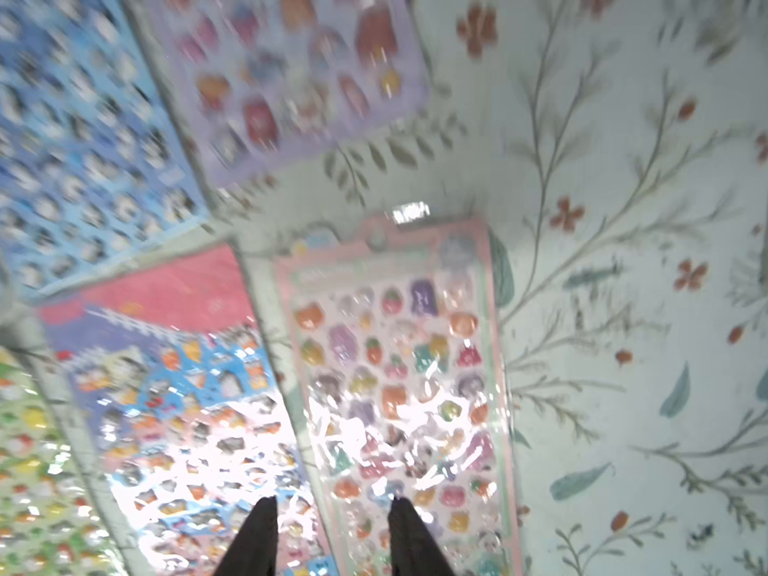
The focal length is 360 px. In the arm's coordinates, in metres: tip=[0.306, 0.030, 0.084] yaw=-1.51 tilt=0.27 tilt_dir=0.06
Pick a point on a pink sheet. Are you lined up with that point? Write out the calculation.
Pink sheet: pixel (401, 399)
Where the gripper would land: (340, 394)
Error right in the picture ≈ 0.029 m
Error up in the picture ≈ -0.002 m
Picture right, in the arm's axes = (cos(yaw), sin(yaw)) = (cos(-1.51), sin(-1.51)) = (0.061, -0.998)
Picture up, in the arm's axes = (-sin(yaw), cos(yaw)) = (0.998, 0.061)
Move = error right · picture right + error up · picture up = 0.029 · (0.061, -0.998) + (-0.002) · (0.998, 0.061) = (0.000, -0.029) m
Goal = tip + move = (0.306, 0.030) + (0.000, -0.029) = (0.306, 0.001) m
Distance to move = √(0.000² + (-0.029)²) = 0.029 m
Lined up (within 0.02 m)? 0.029 ≥ 0.02, so no
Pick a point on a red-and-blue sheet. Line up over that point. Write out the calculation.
Red-and-blue sheet: pixel (185, 389)
Where the gripper would land: (340, 394)
Error right in the picture ≈ -0.075 m
Error up in the picture ≈ 0.002 m
Picture right, in the arm's axes = (cos(yaw), sin(yaw)) = (cos(-1.51), sin(-1.51)) = (0.061, -0.998)
Picture up, in the arm's axes = (-sin(yaw), cos(yaw)) = (0.998, 0.061)
Move = error right · picture right + error up · picture up = -0.075 · (0.061, -0.998) + 0.002 · (0.998, 0.061) = (-0.003, 0.075) m
Goal = tip + move = (0.306, 0.030) + (-0.003, 0.075) = (0.303, 0.105) m
Distance to move = √((-0.003)² + 0.075²) = 0.075 m
Lined up before the move (within 0.02 m)? 0.075 ≥ 0.02, so no
